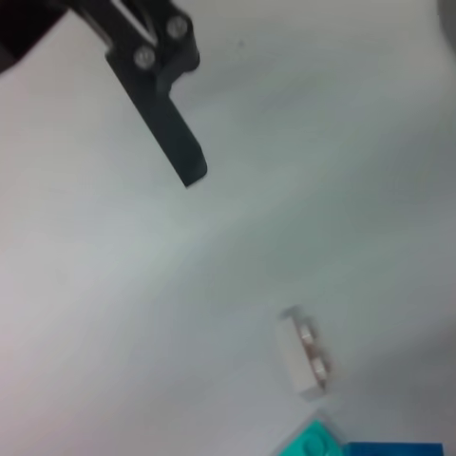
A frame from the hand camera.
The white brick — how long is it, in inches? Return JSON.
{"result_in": 1.7}
